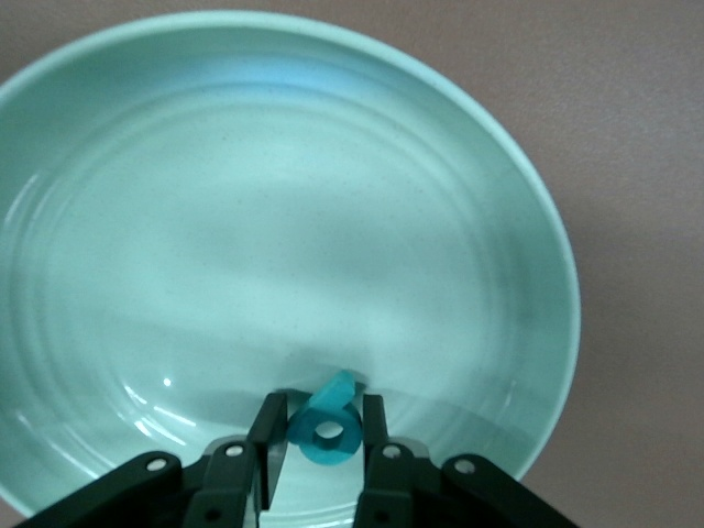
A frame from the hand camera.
Q: What's the 3D distance the surface at column 79, row 77 to the surface at column 348, row 228?
A: I'd say 8.2 centimetres.
Q: What's the straight distance from the surface at column 487, row 276 over to the surface at column 44, row 366?
A: Close to 15.6 centimetres.
Q: I want to know how far the surface at column 196, row 304 is from the camera.
A: The camera is 14.6 centimetres from the surface at column 196, row 304.
Q: Identify the one closer to the camera: the surface at column 395, row 97 or the surface at column 44, row 366.
A: The surface at column 395, row 97 is the nearer one.
Q: Depth-wise, the surface at column 348, row 228 or the surface at column 79, row 77: which comes first?
A: The surface at column 79, row 77.
